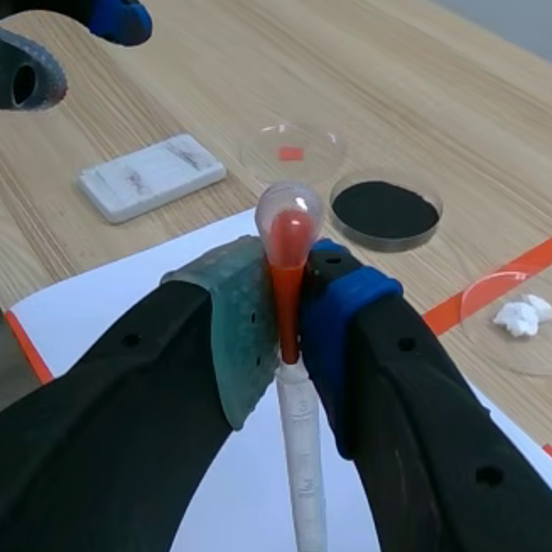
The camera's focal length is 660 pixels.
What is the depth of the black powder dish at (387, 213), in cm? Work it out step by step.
Physical size ≈ 8.9 cm
Edge pixels: (331, 211), (441, 211)
Size in the image = 441 - 331 = 110 px
Depth = focal length · physical size / size in the image = 660 · 8.9 / 110 = 53.4 cm
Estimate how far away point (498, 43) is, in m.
0.777
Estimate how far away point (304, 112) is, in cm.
64.2
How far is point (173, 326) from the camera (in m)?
0.090
